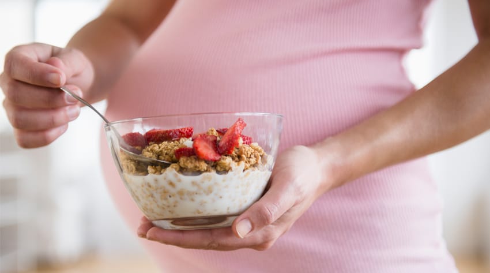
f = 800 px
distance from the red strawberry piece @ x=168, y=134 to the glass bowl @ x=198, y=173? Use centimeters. ~4.5 cm
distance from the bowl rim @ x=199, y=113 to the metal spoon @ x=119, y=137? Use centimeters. ~6.8 cm
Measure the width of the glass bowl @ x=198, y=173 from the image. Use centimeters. I'd estimate 12.1 cm.
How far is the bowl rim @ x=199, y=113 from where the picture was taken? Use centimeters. Close to 63.5 cm.
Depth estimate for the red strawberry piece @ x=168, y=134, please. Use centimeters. 63.0 cm, roughly.
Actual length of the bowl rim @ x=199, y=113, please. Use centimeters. 14.1 cm.
